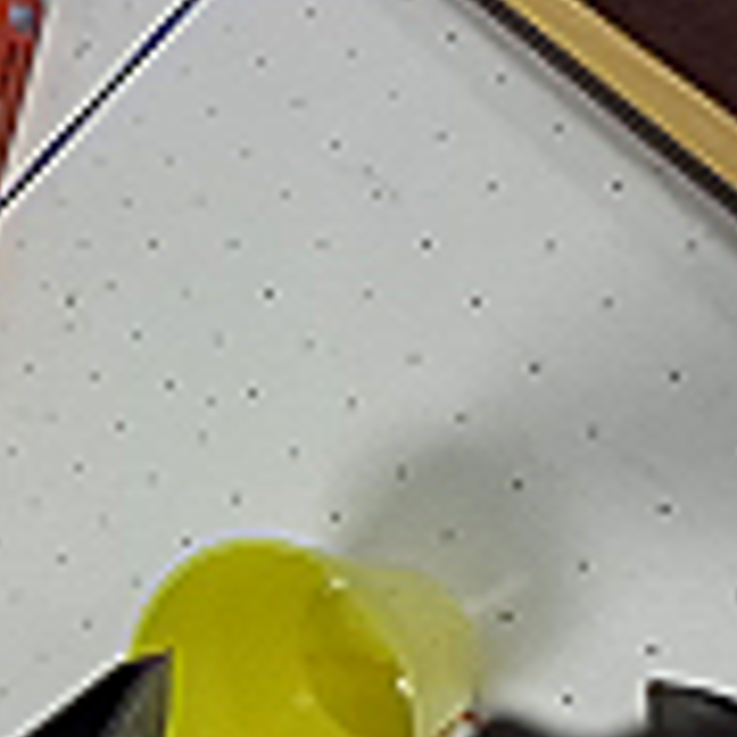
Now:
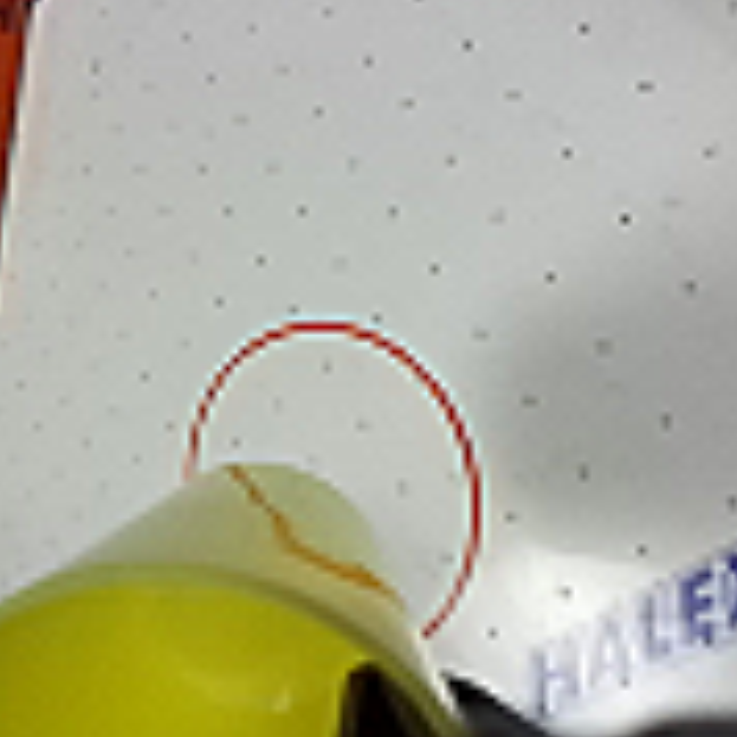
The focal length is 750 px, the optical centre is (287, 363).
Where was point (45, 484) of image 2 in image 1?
out of view
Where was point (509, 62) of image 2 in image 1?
[591, 387]
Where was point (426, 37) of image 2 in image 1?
[488, 342]
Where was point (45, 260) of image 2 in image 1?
out of view
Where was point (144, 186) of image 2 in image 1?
[127, 445]
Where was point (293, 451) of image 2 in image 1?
out of view
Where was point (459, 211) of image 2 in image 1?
[537, 545]
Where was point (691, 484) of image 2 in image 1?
out of view
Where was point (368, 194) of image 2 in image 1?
[420, 505]
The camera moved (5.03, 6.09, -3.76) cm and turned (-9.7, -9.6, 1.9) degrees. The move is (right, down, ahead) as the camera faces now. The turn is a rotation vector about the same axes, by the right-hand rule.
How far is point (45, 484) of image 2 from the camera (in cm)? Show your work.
Same point in image 1: out of view, so can't triangulate
Estimated depth ≈ 36.5 cm
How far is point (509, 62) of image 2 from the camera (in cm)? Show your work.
Same point in image 1: (591, 387)
Lens distortion: small
With the camera's turn undone = (591, 387) rotated by (9.7, 9.6, -1.9) degrees = (753, 242)
Disparity in x = 753 - 509 = 244 px
Pixels from centre = 753 - 287 = 466 px
Depth = (focal length × move right - pixels from centre × move ahead) / disparity = (750 × 5.03 - 466 × (-3.76)) / 244 = (3772.5 - (-1752.16)) / 244 = 5524.66 / 244 = 22.6 cm
